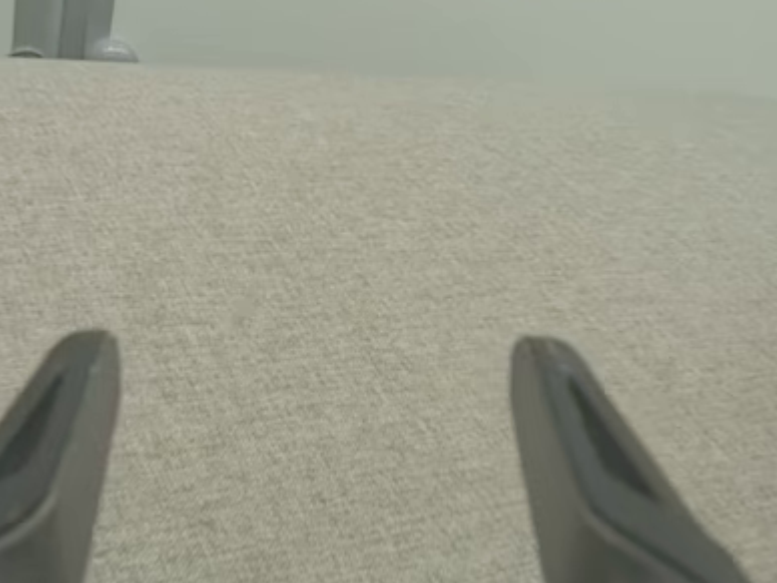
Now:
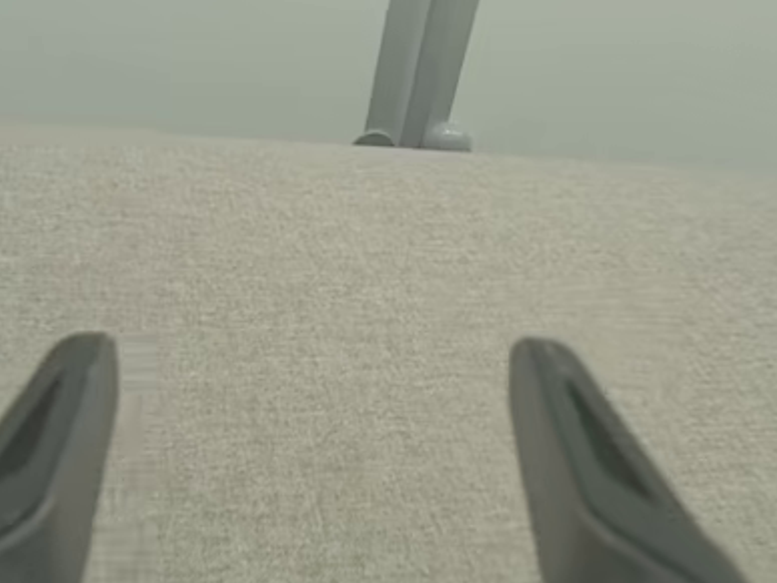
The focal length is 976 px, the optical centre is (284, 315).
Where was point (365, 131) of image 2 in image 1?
[17, 42]
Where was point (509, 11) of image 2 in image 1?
out of view
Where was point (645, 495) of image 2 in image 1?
on the gripper
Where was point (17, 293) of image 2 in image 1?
out of view
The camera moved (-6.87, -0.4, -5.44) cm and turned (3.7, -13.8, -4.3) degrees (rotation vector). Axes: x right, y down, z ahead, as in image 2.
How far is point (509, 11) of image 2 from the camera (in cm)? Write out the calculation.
In image 1: out of view, so can't triangulate
Estimated depth: about 72.6 cm
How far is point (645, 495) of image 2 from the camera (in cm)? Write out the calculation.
In image 1: it moves with the camera, so can't triangulate
Estimated depth: about 8.2 cm
